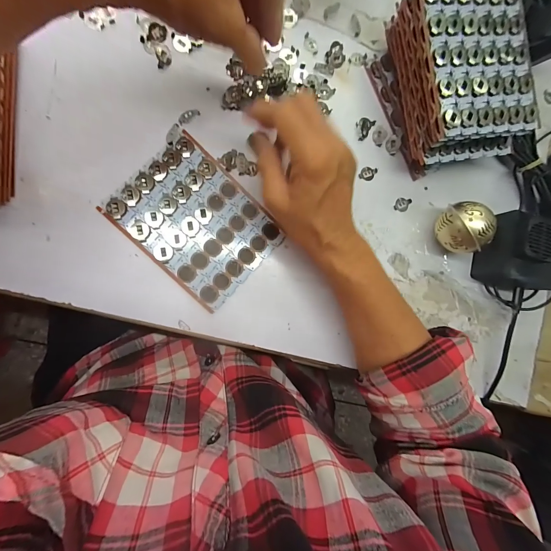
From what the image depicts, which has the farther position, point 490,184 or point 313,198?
point 490,184

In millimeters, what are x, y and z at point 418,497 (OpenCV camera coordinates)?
(116, 179, 225)

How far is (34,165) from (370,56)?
0.372 m

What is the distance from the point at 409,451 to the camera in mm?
253

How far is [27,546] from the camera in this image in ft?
0.440

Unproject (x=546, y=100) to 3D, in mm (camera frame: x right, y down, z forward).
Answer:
(360, -232, 369)

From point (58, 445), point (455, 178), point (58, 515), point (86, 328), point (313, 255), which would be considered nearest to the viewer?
point (58, 515)

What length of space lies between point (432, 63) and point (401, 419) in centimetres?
34.1

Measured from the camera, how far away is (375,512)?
199 millimetres

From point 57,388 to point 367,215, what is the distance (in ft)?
1.473

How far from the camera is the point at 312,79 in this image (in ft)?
1.018

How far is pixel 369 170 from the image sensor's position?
1.057 ft

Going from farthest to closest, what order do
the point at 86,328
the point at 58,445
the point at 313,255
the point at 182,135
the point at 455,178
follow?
the point at 86,328 > the point at 455,178 > the point at 182,135 > the point at 313,255 > the point at 58,445

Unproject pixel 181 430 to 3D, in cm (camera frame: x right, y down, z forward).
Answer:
(-8.4, 13.8, 24.8)

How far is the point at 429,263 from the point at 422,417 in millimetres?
170

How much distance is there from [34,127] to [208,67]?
0.178 m

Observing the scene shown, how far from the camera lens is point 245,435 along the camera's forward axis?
0.809 ft

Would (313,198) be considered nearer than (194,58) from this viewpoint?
Yes

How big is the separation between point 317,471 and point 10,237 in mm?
330

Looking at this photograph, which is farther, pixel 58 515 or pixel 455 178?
pixel 455 178

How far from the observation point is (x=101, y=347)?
1.272 feet

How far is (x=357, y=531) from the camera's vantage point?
165mm

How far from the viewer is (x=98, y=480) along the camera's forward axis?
17.4 centimetres
